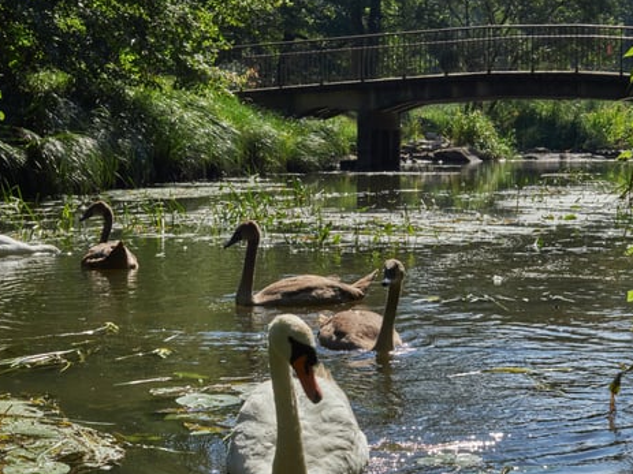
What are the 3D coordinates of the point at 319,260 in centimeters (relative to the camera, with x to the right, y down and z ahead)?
(3, 25, 1292)

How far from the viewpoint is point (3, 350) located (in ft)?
26.3

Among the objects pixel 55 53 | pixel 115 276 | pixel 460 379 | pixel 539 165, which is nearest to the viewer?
pixel 460 379

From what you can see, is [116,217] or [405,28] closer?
[116,217]

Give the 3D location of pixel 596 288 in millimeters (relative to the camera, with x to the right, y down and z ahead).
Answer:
(2470, 458, 10886)

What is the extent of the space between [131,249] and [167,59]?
31.9 ft

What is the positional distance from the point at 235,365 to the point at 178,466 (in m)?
2.29

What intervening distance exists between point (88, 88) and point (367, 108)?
1369cm

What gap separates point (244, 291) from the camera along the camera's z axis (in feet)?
32.9

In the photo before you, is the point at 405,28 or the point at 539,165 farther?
the point at 405,28

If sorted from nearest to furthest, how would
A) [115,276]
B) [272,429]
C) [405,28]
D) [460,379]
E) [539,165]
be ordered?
[272,429] < [460,379] < [115,276] < [539,165] < [405,28]

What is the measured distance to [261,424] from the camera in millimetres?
5685

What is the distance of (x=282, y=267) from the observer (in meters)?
12.5

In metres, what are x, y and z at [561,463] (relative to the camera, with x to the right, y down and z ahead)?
(1.13, 1.06, 5.72)

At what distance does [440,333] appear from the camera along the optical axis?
354 inches

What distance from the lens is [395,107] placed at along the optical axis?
36.3 metres

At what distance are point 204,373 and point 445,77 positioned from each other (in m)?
28.4

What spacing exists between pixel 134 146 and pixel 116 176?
3.54ft

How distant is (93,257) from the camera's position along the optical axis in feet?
39.1

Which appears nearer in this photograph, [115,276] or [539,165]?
[115,276]

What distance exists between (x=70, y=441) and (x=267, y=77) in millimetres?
32460

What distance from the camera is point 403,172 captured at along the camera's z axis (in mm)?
32975

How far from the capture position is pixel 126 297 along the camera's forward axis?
34.2 ft
